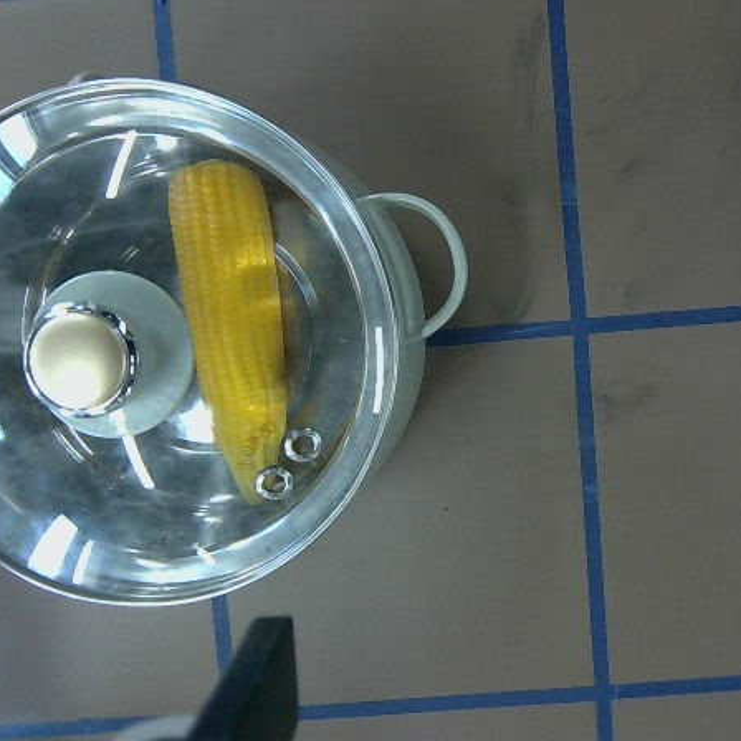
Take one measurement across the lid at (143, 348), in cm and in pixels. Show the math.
True size: about 24.4 cm
Edge pixels: (25, 580), (262, 118)
Size in the image = sqrt((262 - 25)^2 + (580 - 118)^2) = 519 px
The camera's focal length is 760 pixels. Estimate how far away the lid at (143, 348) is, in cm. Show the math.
Depth = focal length * true size / size in the image = 760 * 24.4 / 519 = 35.7 cm
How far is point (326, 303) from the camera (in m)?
0.404
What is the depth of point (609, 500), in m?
0.487
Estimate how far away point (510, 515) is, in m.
0.489
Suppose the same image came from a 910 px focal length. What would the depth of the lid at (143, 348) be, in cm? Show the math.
Depth = focal length * true size / size in the image = 910 * 24.4 / 519 = 42.8 cm
